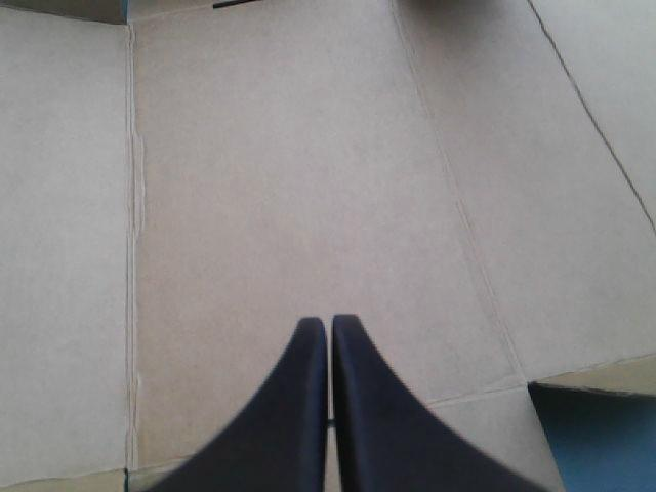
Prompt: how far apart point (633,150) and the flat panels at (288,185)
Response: about 0.232 m

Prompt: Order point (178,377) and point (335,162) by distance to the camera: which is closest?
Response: point (178,377)

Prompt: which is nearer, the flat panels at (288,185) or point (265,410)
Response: point (265,410)

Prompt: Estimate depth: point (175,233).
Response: about 0.324 m

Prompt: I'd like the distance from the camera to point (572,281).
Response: about 0.298 m

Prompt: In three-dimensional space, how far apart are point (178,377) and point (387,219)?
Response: about 0.154 m

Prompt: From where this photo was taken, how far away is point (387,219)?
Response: about 0.322 m

